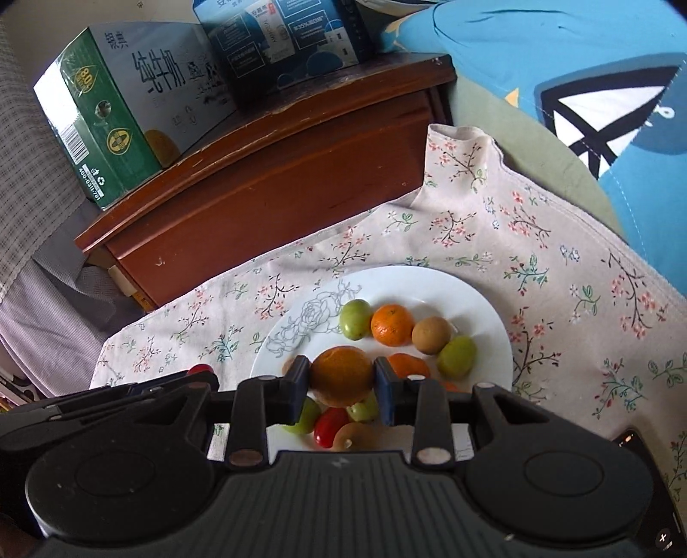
The spot at x=510, y=243 appears at a camera distance of 26.1 cm.
The spot at x=113, y=65 appears at a camera distance of 19.8 cm.
The spot at x=183, y=81 appears at a camera distance of 32.5 cm.
